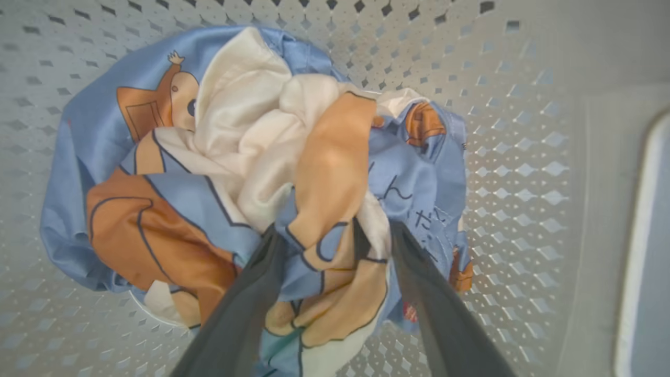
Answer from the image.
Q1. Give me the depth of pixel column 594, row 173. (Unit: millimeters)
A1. 155 mm from the camera.

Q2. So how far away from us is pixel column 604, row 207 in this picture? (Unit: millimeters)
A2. That's 156 mm.

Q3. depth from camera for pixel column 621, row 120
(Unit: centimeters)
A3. About 15.1 cm from the camera.

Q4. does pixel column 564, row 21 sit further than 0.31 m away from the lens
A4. no

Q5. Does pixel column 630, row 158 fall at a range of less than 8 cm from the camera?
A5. no

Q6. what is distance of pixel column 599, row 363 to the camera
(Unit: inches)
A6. I'd estimate 6.4 in.

